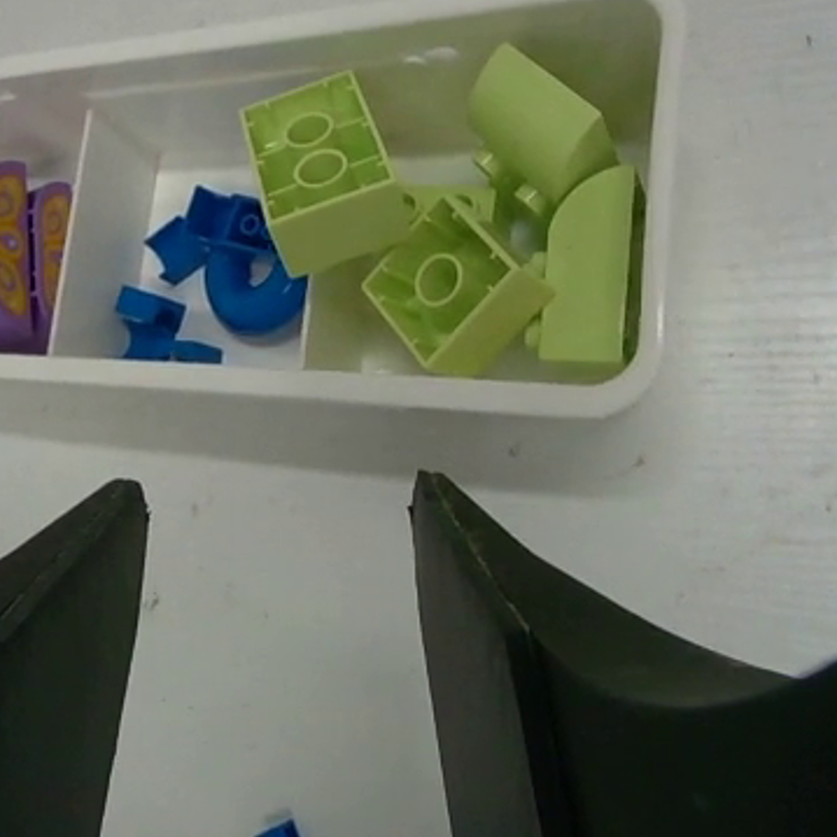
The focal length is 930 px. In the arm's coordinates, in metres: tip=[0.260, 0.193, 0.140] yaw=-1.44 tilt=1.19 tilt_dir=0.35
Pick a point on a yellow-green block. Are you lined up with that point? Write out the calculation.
Yellow-green block: pixel (339, 206)
Spot straight below the gripper: (493, 545)
Offset right in the image ≈ -0.010 m
Offset up in the image ≈ 0.072 m
Image right, in the arm's axes = (cos(yaw), sin(yaw)) = (cos(-1.44), sin(-1.44)) = (0.130, -0.991)
Image up, in the arm's axes = (-sin(yaw), cos(yaw)) = (0.991, 0.130)
Move = offset right * image right + offset up * image up = -0.010 * (0.130, -0.991) + 0.072 * (0.991, 0.130) = (0.070, 0.019) m
Target = tip + move = (0.260, 0.193) + (0.070, 0.019) = (0.330, 0.212) m
Length of the move = sqrt(0.070^2 + 0.019^2) = 0.073 m
Lined up (within 0.02 m)? 0.073 >= 0.02, so no
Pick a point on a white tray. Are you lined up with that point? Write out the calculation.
White tray: pixel (131, 120)
Spot straight below the gripper: (493, 545)
Offset right in the image ≈ -0.098 m
Offset up in the image ≈ 0.135 m
Image right, in the arm's axes = (cos(yaw), sin(yaw)) = (cos(-1.44), sin(-1.44)) = (0.130, -0.991)
Image up, in the arm's axes = (-sin(yaw), cos(yaw)) = (0.991, 0.130)
Move = offset right * image right + offset up * image up = -0.098 * (0.130, -0.991) + 0.135 * (0.991, 0.130) = (0.121, 0.115) m
Target = tip + move = (0.260, 0.193) + (0.121, 0.115) = (0.381, 0.308) m
Length of the move = sqrt(0.121^2 + 0.115^2) = 0.167 m
Lined up (within 0.02 m)? 0.167 >= 0.02, so no
